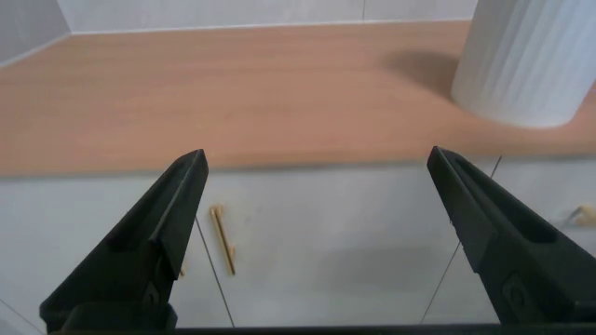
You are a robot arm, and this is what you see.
the spot at pixel column 492, row 55 depth (from camera) ... 14 inches
measured depth of the spot at pixel column 193, row 254 ... 18 inches
camera-to-spot at pixel column 215, row 117 distance ... 16 inches
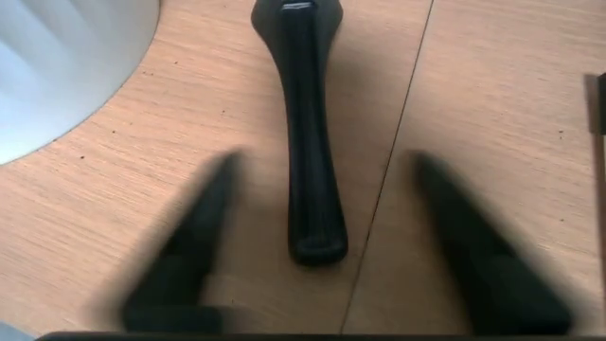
the spot at pixel column 539, row 82 depth (from camera) ... 7 inches
measured depth of the spot at pixel column 354, row 214 ... 6 inches
camera-to-spot at pixel column 483, row 47 distance ... 7 inches
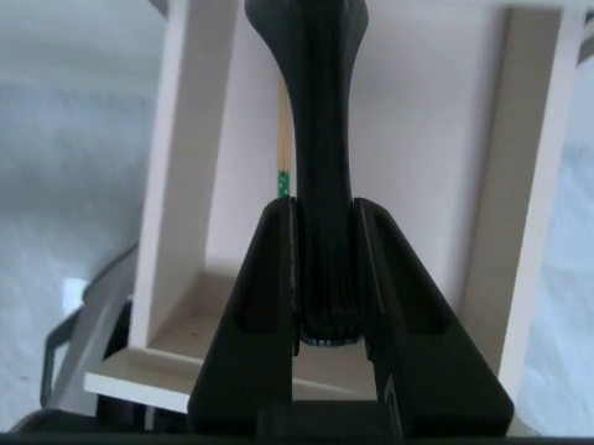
the spot at pixel column 587, row 270 depth (from camera) ... 32 inches
measured depth of the spot at pixel column 245, row 126 ... 20 inches
camera-to-spot at pixel column 146, row 87 distance ... 24 inches
